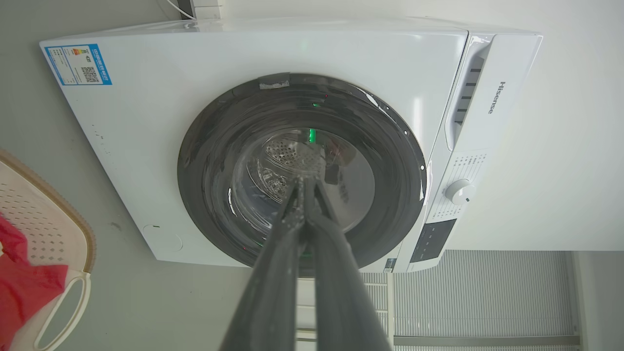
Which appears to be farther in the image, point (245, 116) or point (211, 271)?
point (211, 271)

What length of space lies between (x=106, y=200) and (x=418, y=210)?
73.3 centimetres

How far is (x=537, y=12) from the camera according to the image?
0.712 meters

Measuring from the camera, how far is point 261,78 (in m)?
0.372

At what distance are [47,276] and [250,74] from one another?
45.5cm

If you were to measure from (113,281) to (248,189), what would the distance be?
44.6cm

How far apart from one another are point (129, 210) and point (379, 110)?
2.170 feet

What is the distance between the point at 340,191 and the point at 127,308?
0.671 metres

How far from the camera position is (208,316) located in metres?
1.095

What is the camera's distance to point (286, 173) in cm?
54.0

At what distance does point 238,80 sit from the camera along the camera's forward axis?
15.66 inches

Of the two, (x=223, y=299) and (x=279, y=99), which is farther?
(x=223, y=299)

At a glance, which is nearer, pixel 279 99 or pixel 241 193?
pixel 279 99

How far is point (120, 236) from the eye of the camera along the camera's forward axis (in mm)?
623

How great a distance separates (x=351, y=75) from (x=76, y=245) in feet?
1.725

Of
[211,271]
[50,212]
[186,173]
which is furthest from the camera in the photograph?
[211,271]

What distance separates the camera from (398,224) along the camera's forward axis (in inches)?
19.88

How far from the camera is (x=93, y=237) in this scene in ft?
1.236

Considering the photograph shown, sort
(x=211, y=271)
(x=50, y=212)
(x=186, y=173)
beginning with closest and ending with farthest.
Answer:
1. (x=50, y=212)
2. (x=186, y=173)
3. (x=211, y=271)

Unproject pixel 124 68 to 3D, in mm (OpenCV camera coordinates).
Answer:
(-327, -173, 406)

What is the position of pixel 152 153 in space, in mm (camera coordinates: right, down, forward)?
(-334, -29, 501)

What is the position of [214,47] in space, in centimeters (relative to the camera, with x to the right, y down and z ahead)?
(-15.2, -19.1, 37.6)

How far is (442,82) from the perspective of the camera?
0.384 metres
